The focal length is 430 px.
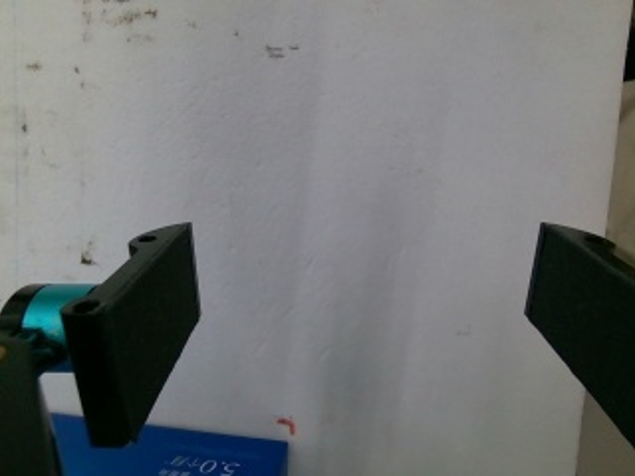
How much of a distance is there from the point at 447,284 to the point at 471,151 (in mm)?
65

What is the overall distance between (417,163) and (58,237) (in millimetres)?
190

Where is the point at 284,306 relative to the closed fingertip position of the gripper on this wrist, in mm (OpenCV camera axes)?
(-28, 27, 106)

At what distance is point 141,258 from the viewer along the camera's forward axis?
0.284ft

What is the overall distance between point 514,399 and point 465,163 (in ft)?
0.390

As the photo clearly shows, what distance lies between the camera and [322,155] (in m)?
0.211

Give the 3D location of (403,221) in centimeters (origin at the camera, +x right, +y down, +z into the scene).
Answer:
(4.2, -0.8, 20.9)

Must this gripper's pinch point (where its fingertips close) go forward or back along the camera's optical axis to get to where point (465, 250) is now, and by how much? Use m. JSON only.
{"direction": "forward", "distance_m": 0.094}

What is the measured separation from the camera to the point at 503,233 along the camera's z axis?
8.05 inches

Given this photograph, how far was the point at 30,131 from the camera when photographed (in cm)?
22.6

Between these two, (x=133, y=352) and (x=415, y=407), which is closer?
(x=133, y=352)

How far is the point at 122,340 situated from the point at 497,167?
0.601ft

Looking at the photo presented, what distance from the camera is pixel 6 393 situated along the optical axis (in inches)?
2.29

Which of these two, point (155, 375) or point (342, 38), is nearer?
point (155, 375)

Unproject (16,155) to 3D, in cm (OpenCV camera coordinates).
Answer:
(-15.8, -4.3, 22.8)

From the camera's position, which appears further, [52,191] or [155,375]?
[52,191]

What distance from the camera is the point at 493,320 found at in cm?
20.8

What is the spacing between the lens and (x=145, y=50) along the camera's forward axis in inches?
8.50

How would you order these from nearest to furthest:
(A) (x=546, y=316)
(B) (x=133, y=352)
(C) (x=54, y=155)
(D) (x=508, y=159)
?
(B) (x=133, y=352)
(A) (x=546, y=316)
(D) (x=508, y=159)
(C) (x=54, y=155)

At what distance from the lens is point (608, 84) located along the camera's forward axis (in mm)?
194

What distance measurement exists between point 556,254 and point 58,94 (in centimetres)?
24.0

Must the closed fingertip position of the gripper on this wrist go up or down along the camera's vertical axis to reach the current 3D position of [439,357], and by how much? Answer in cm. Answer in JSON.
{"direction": "down", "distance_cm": 5.2}

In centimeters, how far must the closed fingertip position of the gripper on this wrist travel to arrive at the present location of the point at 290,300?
11.1

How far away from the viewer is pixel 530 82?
0.198m

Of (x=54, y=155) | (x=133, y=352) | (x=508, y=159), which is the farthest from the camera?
(x=54, y=155)

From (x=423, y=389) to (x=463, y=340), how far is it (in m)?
0.032

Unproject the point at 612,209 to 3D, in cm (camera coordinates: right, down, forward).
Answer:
(20.9, -2.0, 30.0)
